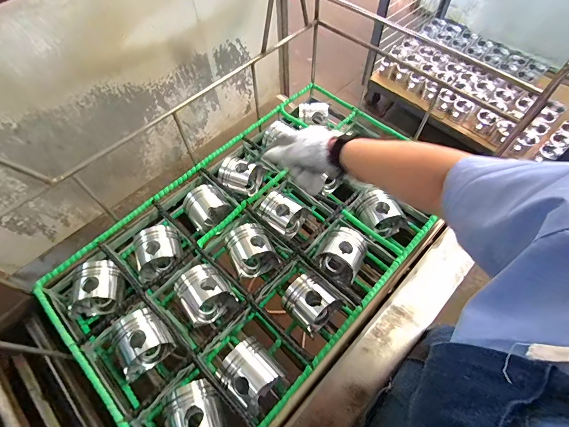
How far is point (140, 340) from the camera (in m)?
0.539
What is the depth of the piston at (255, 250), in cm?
64.3
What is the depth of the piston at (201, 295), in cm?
61.3
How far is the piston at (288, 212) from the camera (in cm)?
69.4
